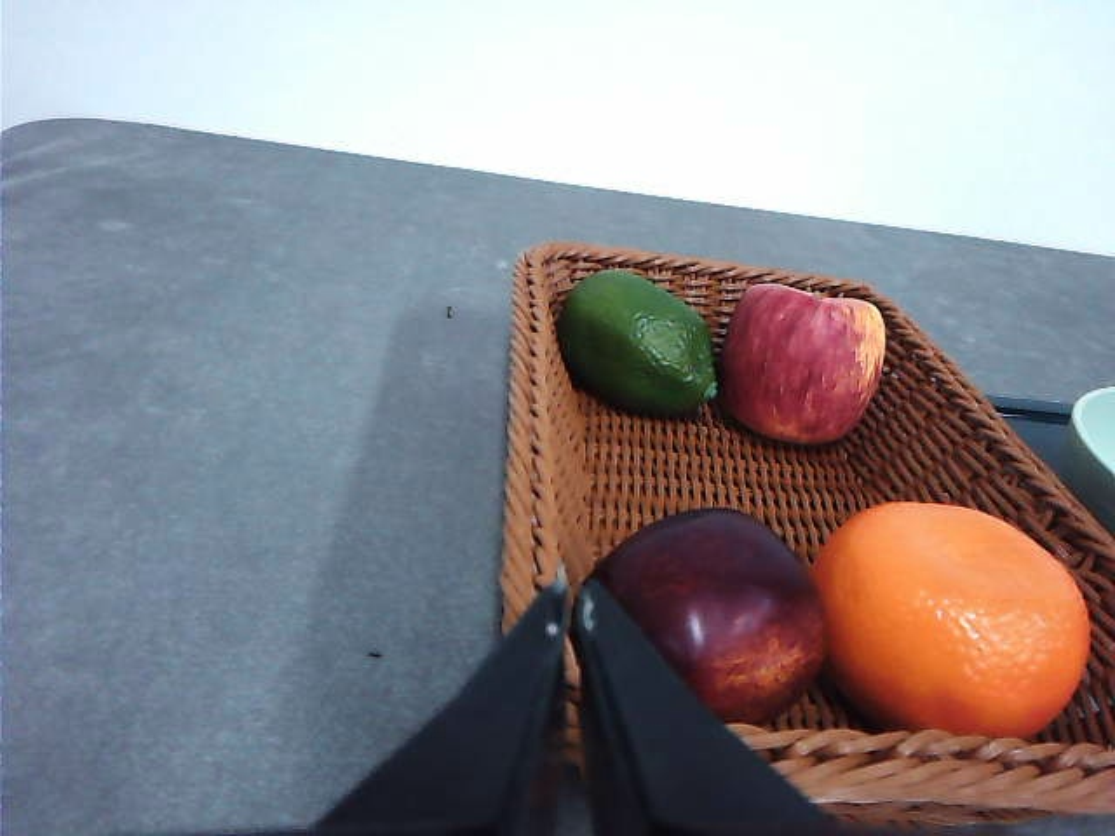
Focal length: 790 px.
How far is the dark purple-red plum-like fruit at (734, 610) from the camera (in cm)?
20.3
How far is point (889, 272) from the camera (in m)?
0.647
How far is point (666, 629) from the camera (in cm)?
19.8
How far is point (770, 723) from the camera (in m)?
0.235
